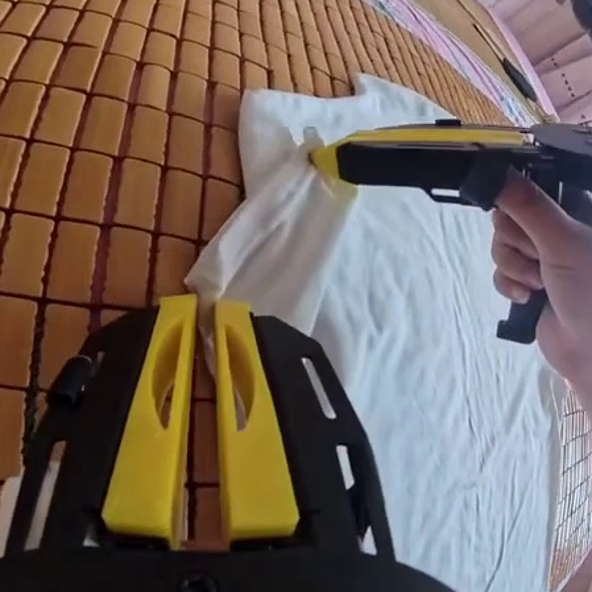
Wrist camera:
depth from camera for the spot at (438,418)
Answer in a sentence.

The spot at (438,418) is at a depth of 26.4 centimetres.

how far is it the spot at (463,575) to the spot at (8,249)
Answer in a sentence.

Going straight from the spot at (463,575) to the spot at (8,249) covers 39.1 centimetres.

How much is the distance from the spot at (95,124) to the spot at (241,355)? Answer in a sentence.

The spot at (95,124) and the spot at (241,355) are 15.2 centimetres apart.

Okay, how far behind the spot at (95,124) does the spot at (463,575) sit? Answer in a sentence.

Relative to the spot at (95,124), the spot at (463,575) is further back by 8.7 centimetres.

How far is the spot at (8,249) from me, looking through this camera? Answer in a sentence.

The estimated depth of the spot at (8,249) from the camera is 12.7 centimetres.

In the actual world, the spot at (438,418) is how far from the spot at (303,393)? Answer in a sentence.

The spot at (303,393) lies at a distance from the spot at (438,418) of about 21.7 centimetres.

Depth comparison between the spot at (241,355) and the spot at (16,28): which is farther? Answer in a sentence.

Between the spot at (241,355) and the spot at (16,28), the one lying at greater depth is the spot at (16,28).

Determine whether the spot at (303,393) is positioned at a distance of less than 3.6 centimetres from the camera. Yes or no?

No.

